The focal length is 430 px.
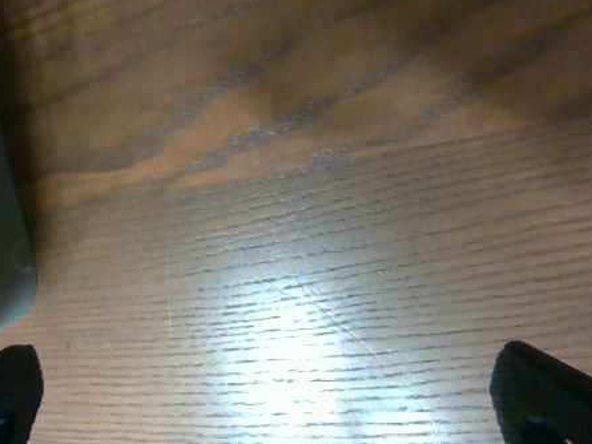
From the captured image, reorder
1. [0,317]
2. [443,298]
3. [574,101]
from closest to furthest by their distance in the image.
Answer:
[574,101] → [443,298] → [0,317]

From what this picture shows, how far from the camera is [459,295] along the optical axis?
0.161 meters

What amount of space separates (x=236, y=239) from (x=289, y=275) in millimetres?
26

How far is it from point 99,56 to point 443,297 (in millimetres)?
168

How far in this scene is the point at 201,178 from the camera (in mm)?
176

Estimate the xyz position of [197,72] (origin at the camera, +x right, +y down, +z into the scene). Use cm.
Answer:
(-3.9, -5.8, 16.6)

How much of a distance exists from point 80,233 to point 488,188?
0.174 meters

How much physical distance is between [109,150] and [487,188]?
151 mm

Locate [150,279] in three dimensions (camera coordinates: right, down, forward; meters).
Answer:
(-0.066, 0.026, 0.193)

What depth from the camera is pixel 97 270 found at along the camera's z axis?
199 millimetres

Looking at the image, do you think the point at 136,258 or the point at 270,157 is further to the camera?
the point at 136,258

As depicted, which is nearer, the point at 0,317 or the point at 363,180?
the point at 363,180

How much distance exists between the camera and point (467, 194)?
153mm

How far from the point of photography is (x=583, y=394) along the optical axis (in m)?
0.070

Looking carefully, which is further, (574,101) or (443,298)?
(443,298)

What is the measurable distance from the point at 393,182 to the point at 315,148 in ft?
0.101

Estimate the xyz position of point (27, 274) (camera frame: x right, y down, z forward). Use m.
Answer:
(-0.129, 0.025, 0.198)

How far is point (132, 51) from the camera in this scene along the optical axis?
0.561 ft

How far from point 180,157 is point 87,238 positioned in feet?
0.212

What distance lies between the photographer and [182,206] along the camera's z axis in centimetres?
18.0

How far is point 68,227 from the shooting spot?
0.650 feet

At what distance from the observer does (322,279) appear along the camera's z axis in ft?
0.566

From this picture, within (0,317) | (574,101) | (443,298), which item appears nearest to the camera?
(574,101)
